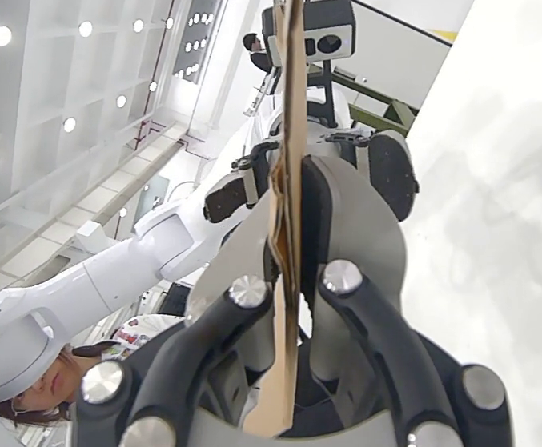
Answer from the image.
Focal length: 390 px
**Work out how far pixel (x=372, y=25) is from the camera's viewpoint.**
Approx. 1.42 meters

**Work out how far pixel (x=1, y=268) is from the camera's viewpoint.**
Approx. 5.44 meters

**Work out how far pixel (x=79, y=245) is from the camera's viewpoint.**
Approx. 5.81 meters

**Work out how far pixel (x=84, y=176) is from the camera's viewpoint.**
Approx. 6.28 meters

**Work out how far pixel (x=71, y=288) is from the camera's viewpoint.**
Approx. 0.58 meters

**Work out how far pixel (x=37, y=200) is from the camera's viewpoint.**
Approx. 5.75 meters

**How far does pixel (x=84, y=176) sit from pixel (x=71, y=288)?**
Approx. 6.37 meters

